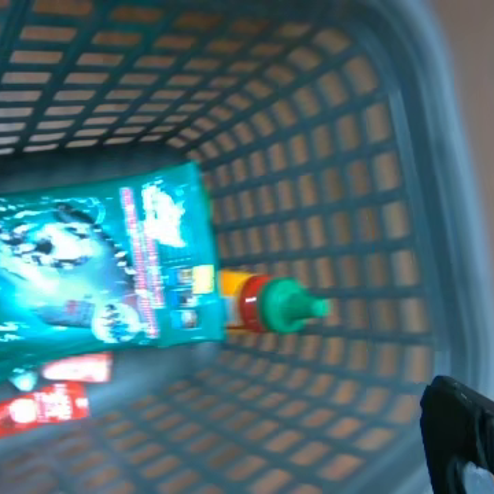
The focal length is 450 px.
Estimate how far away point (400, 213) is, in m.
0.312
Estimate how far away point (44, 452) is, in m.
0.331
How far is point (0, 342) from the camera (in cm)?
30.8
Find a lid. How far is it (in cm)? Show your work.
Position in the image: (290, 306)
Edge pixels: (258, 306), (328, 306)
Size in pixels = 328 - 258 = 70 px
Physical size ≈ 4.9 cm
Depth = focal length · physical size / size in pixels = 450 · 4.9 / 70 = 31.5 cm
